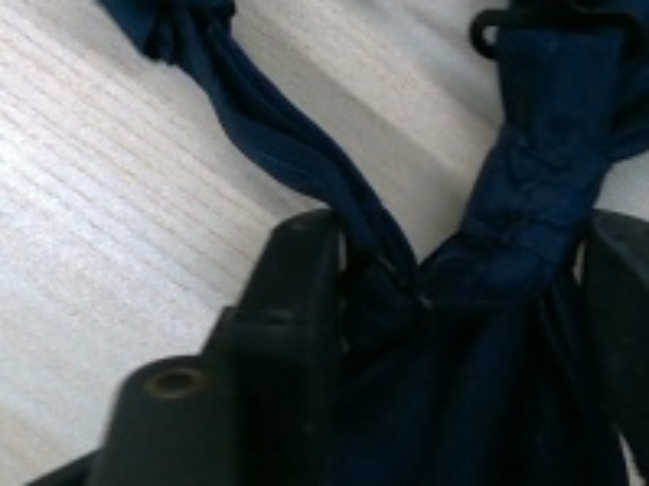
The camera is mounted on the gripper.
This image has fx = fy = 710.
As for the spot at pixel (467, 285) and the spot at pixel (210, 399), the farther away is the spot at pixel (467, 285).
The range from the camera to the spot at pixel (406, 145) is 4 in.
Looking through the camera, the spot at pixel (275, 1) is about 4 in away.
The image puts the spot at pixel (115, 243) at a depth of 5 in.
The segment joining the spot at pixel (406, 145) and the spot at pixel (105, 229) has a length of 2 in.
In terms of distance to the camera, between the spot at pixel (298, 220) and the spot at pixel (105, 229) the larger belongs to the spot at pixel (105, 229).
